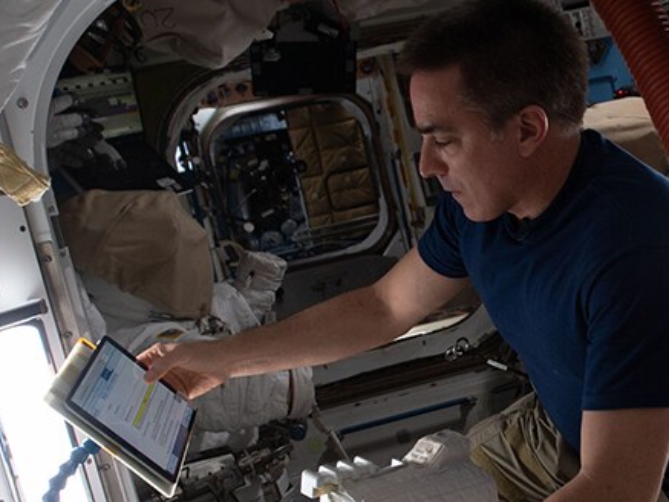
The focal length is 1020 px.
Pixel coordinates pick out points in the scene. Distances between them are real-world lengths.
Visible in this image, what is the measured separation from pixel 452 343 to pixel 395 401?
430 mm

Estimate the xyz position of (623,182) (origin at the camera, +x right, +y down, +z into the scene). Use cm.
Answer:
(74, -18, 254)

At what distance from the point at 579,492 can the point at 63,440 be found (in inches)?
55.8

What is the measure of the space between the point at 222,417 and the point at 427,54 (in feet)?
6.98

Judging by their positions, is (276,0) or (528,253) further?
(276,0)

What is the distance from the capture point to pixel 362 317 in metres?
3.22

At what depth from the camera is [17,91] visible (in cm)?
298

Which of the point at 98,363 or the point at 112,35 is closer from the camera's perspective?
the point at 98,363

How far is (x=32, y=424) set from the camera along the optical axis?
2.82 meters

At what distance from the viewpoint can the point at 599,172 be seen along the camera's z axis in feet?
8.54

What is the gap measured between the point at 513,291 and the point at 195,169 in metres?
3.79

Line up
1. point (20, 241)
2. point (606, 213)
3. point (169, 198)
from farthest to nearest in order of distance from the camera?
point (169, 198), point (20, 241), point (606, 213)

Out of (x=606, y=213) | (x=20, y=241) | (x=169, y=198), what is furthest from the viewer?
(x=169, y=198)

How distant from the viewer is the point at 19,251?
292cm

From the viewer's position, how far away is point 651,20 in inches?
147

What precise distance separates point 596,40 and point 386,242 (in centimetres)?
187

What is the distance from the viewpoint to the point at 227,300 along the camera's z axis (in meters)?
4.43

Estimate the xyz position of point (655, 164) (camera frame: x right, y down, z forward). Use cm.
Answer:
(150, -41, 458)

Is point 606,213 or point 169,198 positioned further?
point 169,198

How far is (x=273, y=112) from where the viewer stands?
6727mm

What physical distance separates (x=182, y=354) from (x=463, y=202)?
888mm

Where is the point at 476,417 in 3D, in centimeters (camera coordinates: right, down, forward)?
(77, 90, 543)

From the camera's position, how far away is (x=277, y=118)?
6.80 meters
